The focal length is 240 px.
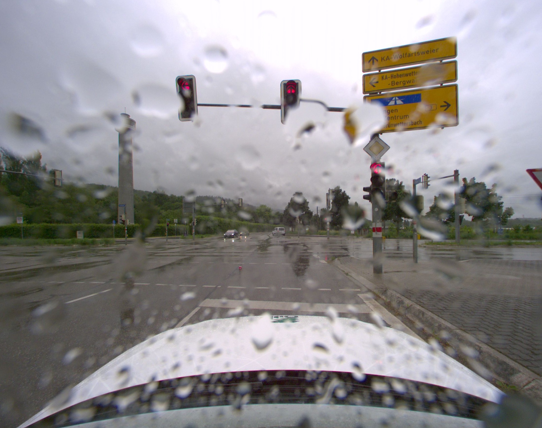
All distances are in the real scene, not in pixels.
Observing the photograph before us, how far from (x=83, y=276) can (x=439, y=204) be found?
2354 inches

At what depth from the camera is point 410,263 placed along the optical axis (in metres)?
9.37

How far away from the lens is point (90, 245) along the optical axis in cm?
2572

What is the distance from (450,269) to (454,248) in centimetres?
1129

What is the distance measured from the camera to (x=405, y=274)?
277 inches

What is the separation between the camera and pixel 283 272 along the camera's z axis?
7.76 m

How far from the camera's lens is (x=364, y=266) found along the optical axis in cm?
845

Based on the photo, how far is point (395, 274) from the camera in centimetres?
713

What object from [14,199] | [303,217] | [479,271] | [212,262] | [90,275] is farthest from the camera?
[14,199]

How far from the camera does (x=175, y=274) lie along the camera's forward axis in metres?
7.83

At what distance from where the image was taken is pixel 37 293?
231 inches

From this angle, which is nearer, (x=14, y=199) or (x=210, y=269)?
(x=210, y=269)

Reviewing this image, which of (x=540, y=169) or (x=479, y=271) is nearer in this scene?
(x=540, y=169)

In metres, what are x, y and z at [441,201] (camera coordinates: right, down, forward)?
(35.98, -2.60, 49.84)

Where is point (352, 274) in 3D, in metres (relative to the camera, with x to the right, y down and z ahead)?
(2.54, 1.85, 7.29)

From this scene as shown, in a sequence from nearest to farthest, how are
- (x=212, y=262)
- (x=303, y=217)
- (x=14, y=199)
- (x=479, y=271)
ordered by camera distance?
(x=479, y=271) < (x=212, y=262) < (x=303, y=217) < (x=14, y=199)

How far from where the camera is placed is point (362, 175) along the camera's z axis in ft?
25.6

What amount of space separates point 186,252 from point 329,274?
10371 millimetres

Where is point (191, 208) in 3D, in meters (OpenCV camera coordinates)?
(-13.01, -0.79, 39.60)

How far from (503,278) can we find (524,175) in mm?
3015

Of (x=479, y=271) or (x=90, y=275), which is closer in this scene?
(x=479, y=271)

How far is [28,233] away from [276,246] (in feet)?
151

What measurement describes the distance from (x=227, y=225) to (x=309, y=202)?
69.3 ft
